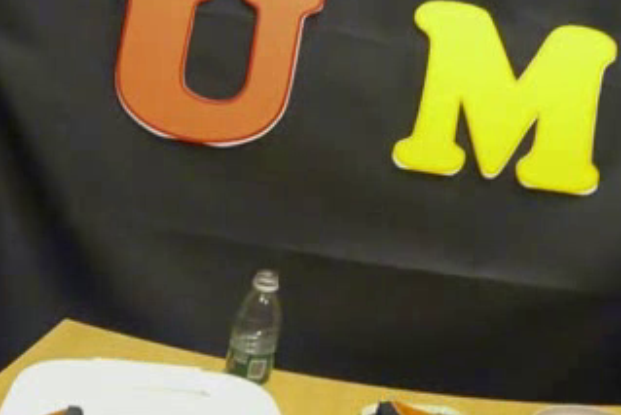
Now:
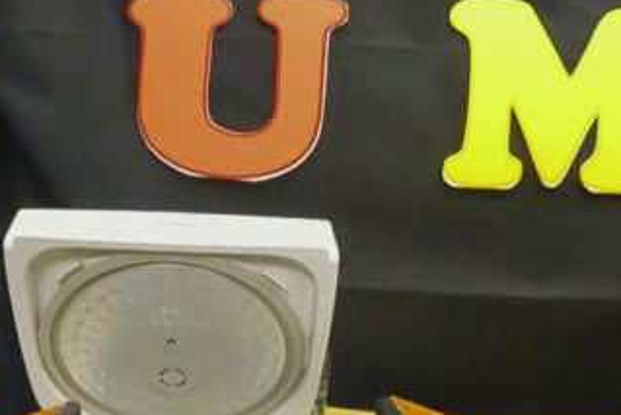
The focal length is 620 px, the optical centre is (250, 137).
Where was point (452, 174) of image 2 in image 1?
[401, 157]
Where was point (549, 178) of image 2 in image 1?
[488, 169]
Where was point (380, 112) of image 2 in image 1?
[342, 94]
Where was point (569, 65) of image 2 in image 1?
[517, 71]
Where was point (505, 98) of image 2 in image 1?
[456, 94]
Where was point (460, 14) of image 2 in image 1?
[424, 14]
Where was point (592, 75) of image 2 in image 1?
[537, 82]
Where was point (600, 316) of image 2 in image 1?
[524, 302]
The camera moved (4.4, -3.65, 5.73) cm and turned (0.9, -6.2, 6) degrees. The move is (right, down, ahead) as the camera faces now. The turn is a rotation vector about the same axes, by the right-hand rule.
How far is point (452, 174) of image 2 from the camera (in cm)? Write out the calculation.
Same point in image 1: (401, 157)
Lens distortion: too large to triangulate
Depth by eye ≈ 80.3 cm
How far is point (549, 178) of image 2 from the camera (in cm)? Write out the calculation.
Same point in image 1: (488, 169)
Lens distortion: too large to triangulate
Depth by eye ≈ 77.6 cm
